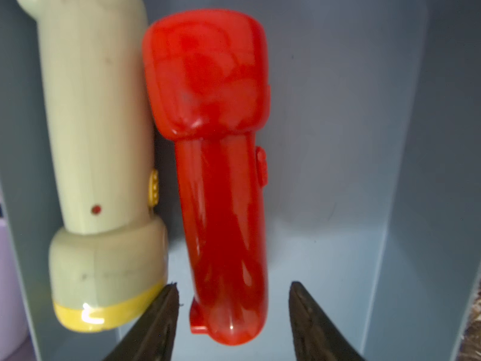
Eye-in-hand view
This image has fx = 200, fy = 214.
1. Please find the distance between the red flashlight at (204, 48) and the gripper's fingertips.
Approximately 9.5 cm
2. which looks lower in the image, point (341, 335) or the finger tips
Point (341, 335)
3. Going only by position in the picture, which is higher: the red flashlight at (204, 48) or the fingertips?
The red flashlight at (204, 48)
